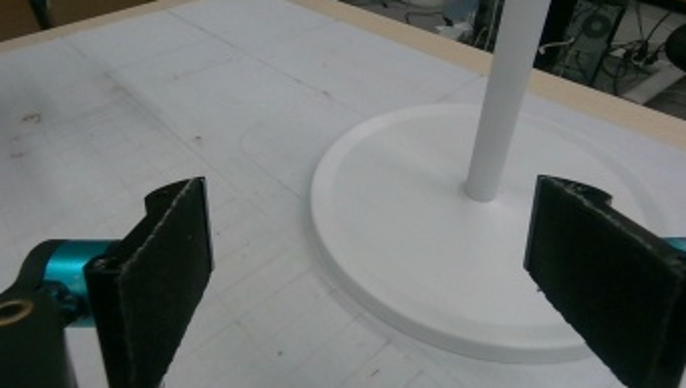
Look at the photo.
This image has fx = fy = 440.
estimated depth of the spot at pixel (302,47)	461 millimeters
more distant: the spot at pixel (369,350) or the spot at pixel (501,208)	The spot at pixel (501,208)
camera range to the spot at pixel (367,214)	255 millimeters
